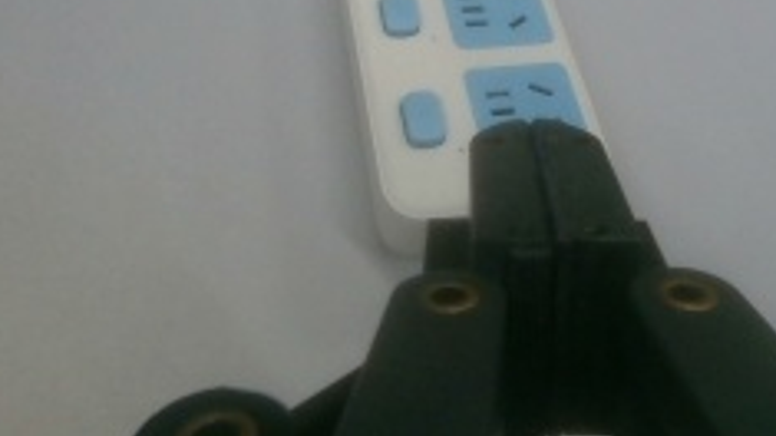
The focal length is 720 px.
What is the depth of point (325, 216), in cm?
22.6
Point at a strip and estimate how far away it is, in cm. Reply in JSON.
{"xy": [444, 18], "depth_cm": 23.9}
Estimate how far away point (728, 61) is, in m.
0.29
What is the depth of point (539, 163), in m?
0.11
